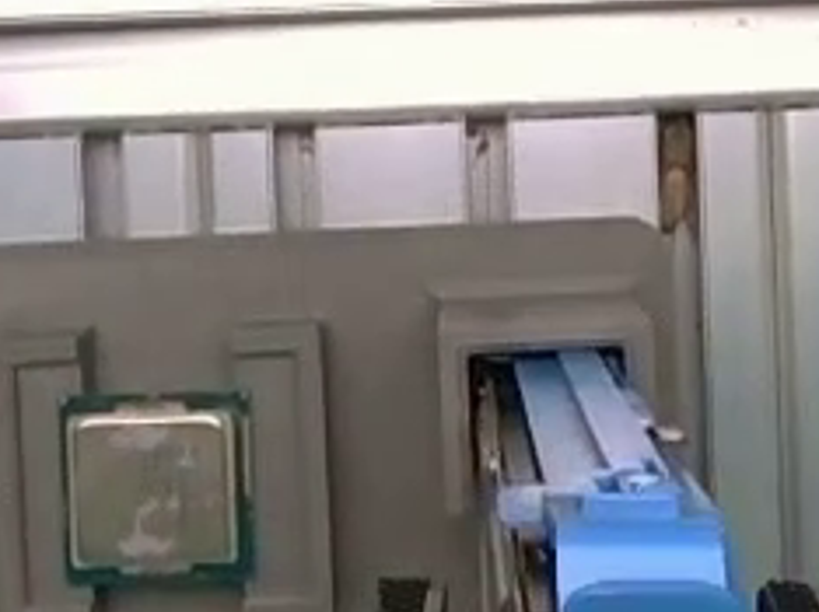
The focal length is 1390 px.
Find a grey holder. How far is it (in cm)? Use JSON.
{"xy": [358, 302], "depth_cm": 27.9}
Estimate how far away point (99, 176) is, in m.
0.286
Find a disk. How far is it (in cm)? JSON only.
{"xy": [642, 592], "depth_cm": 13.0}
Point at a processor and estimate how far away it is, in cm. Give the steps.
Position in the image: (152, 487)
Endpoints: (64, 494), (250, 484)
Size in pixels = √((250 - 64)² + (494 - 484)²) = 186 px
Actual size ≈ 3.6 cm
Depth = focal length × actual size / size in pixels = 1390 × 3.6 / 186 = 26.9 cm
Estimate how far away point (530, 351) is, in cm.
24.5
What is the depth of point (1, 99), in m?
0.285
